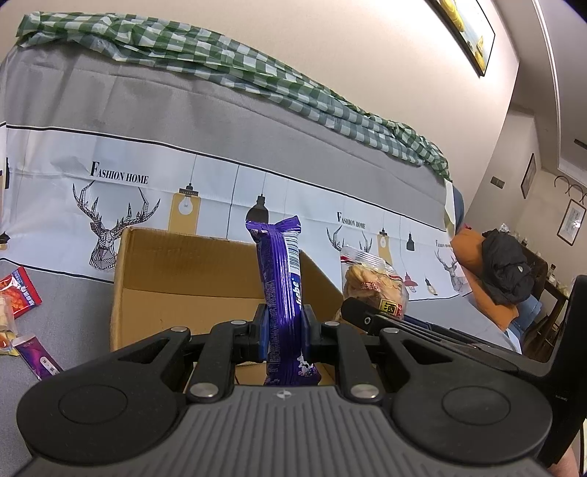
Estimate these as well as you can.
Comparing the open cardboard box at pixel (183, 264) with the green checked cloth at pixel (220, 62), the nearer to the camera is the open cardboard box.
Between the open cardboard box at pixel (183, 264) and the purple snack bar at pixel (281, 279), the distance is 264 millimetres.
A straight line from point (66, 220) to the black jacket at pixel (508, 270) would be 1575 millimetres long.
